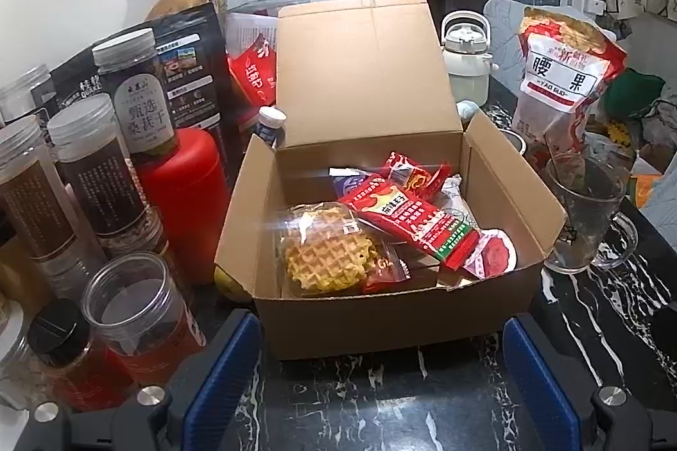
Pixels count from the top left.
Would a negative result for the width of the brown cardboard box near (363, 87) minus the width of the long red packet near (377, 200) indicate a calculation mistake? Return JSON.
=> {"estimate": "yes"}
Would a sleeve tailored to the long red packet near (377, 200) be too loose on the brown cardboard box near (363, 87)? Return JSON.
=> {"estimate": "no"}
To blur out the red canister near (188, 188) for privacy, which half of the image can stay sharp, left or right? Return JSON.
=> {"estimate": "right"}
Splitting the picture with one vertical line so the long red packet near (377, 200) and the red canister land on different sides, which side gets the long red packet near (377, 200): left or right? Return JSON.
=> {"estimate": "right"}
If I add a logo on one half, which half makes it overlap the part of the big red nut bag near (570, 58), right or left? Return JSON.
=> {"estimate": "right"}
